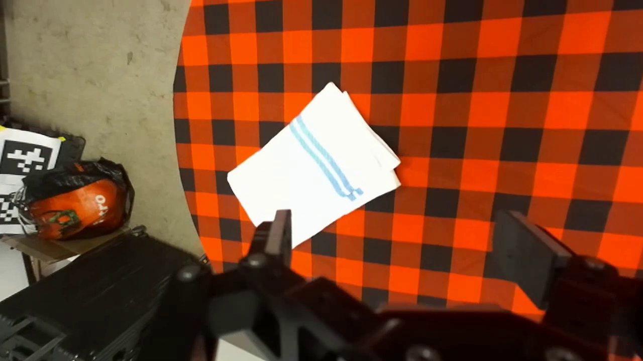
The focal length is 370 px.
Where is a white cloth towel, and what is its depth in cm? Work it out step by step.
Location: (320, 171)
Edges: (280, 132), (344, 214)
Apparent size = √((344 − 280)² + (214 − 132)²) = 104 px
Physical size ≈ 15.0 cm
Distance = focal length × physical size / apparent size = 370 × 15.0 / 104 = 53.4 cm
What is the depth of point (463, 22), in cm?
42.1
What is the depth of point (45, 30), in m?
1.506
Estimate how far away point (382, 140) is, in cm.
47.8
